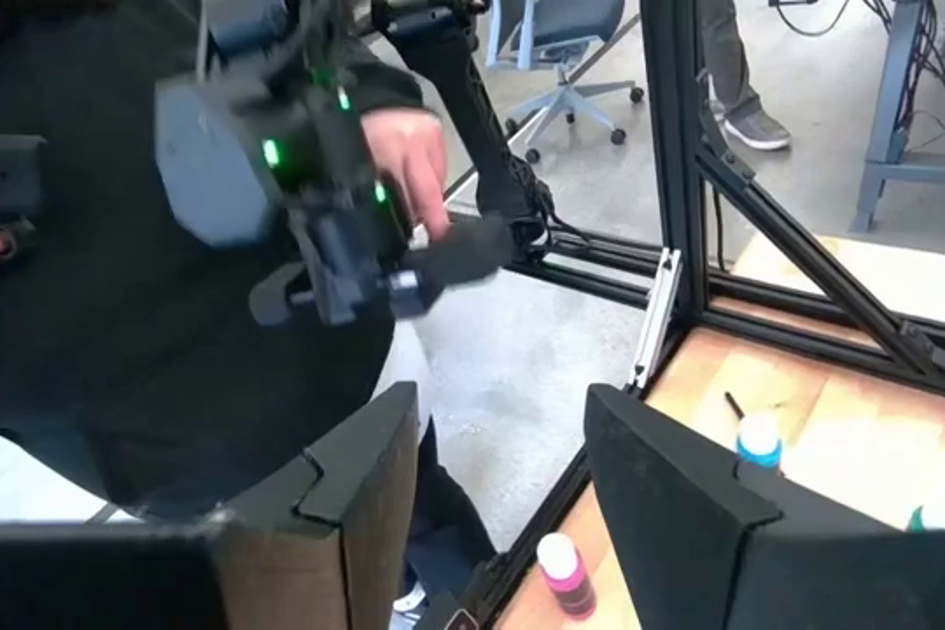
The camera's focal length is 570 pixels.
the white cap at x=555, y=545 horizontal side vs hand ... right
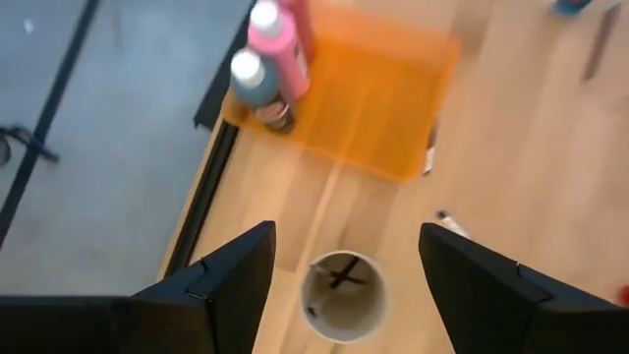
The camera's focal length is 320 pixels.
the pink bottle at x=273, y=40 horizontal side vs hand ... left
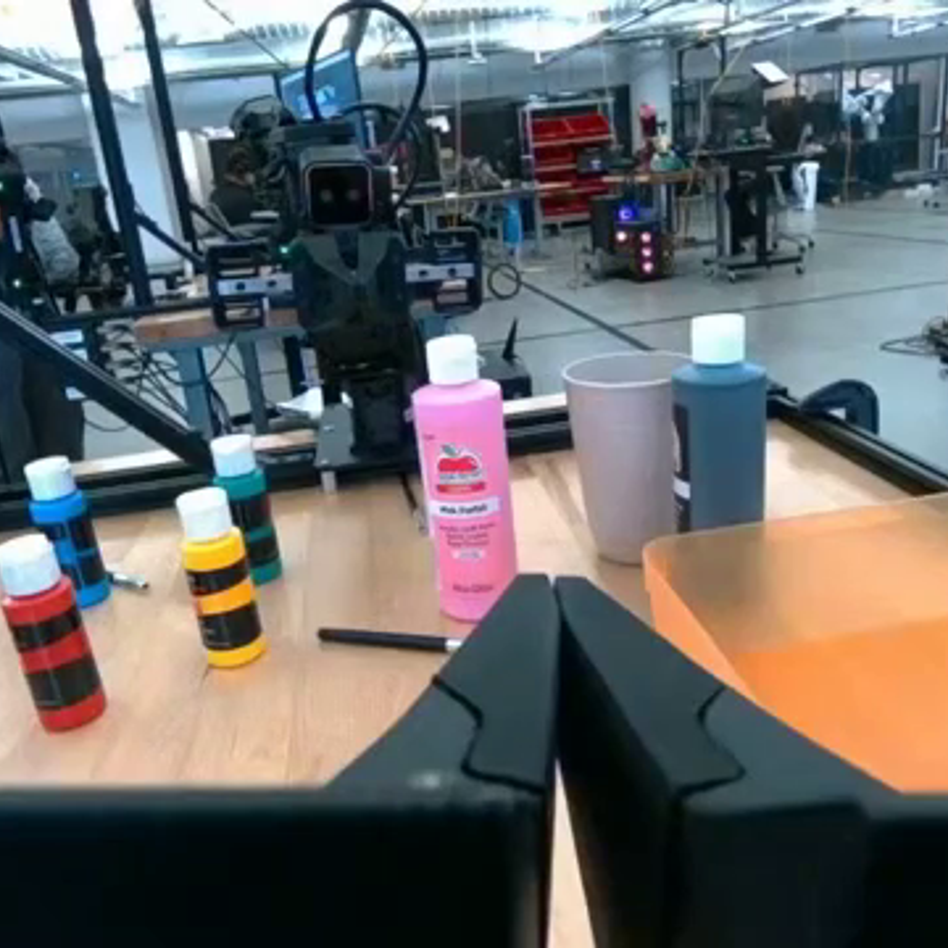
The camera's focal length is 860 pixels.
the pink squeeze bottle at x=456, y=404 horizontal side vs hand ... left
